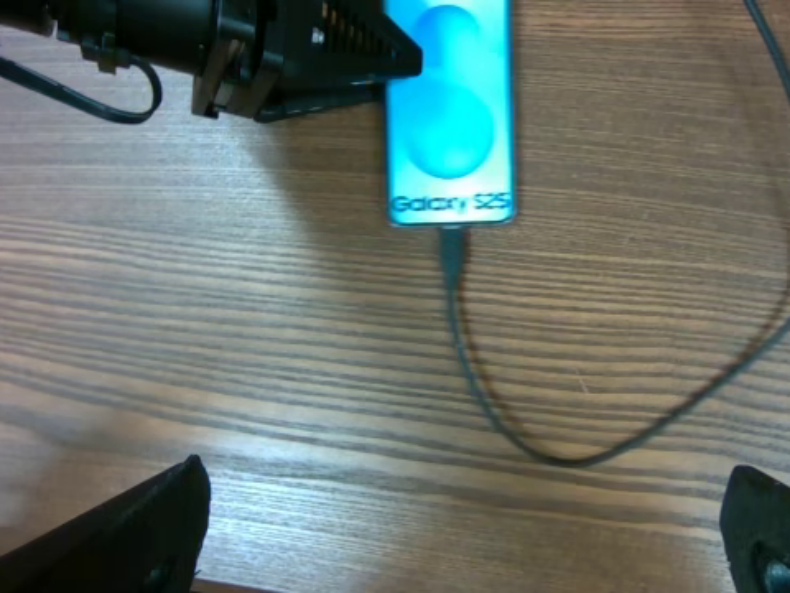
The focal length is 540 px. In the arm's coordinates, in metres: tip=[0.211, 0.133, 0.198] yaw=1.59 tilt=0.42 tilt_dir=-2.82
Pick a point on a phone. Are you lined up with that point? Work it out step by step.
Phone: pixel (450, 106)
Going straight down, the gripper lands at: (515, 348)
Error right in the image ≈ -0.036 m
Error up in the image ≈ 0.132 m
Image right, in the arm's axes = (cos(yaw), sin(yaw)) = (cos(1.59), sin(1.59)) = (-0.019, 1.000)
Image up, in the arm's axes = (-sin(yaw), cos(yaw)) = (-1.000, -0.019)
Move = error right × image right + error up × image up = -0.036 × (-0.019, 1.000) + 0.132 × (-1.000, -0.019) = (-0.131, -0.039) m
Target = tip + move = (0.211, 0.133) + (-0.131, -0.039) = (0.080, 0.094) m
Length of the move = √((-0.131)² + (-0.039)²) = 0.137 m
Lined up (within 0.02 m)? 0.137 ≥ 0.02, so no
